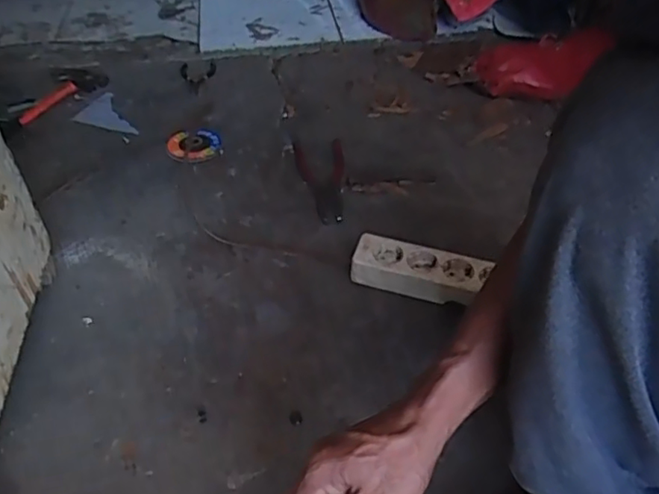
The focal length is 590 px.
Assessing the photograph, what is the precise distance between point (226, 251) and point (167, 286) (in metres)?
0.090

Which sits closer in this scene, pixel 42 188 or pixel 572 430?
pixel 572 430

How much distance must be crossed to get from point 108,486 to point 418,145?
0.670m

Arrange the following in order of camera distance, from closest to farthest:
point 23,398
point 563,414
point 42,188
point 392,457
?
point 563,414, point 392,457, point 23,398, point 42,188

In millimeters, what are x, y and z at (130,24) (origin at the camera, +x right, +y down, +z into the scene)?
(-422, -473, 1253)

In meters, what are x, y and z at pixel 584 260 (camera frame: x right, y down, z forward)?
(0.114, 0.006, 0.266)

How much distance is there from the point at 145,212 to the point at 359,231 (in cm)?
31.1

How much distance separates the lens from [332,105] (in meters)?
1.057

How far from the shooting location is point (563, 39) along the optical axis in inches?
45.15

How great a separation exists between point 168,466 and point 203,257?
0.284 meters

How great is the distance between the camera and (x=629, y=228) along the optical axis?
24.2 centimetres

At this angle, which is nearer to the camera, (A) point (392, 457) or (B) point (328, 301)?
(A) point (392, 457)

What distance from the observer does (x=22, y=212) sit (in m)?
0.641

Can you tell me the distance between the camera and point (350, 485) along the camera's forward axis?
0.392 m

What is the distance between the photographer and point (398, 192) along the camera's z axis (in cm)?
87.6

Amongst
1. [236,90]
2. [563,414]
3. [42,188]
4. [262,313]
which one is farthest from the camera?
[236,90]

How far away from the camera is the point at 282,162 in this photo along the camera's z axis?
950 mm

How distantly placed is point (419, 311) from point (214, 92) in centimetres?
59.8

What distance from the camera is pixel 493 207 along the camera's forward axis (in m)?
0.869

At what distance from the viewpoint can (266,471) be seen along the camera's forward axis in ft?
1.890

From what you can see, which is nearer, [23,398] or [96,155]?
[23,398]

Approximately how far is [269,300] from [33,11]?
0.985 metres

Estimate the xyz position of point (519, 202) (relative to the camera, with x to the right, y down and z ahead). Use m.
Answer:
(0.281, -0.066, 0.880)
